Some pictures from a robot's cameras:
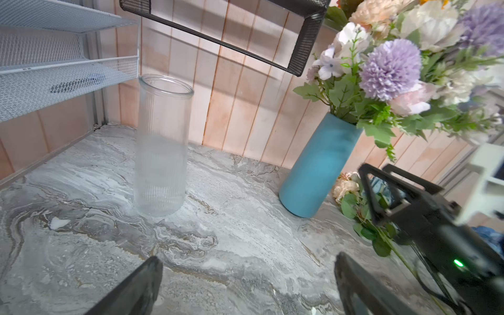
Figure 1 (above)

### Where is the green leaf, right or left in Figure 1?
Right

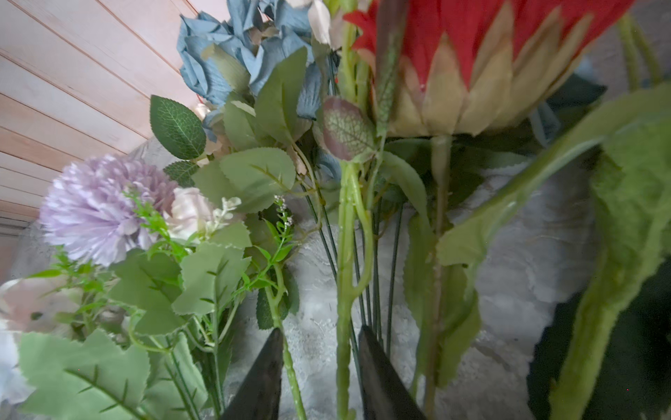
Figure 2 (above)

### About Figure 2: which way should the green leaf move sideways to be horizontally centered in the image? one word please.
Right

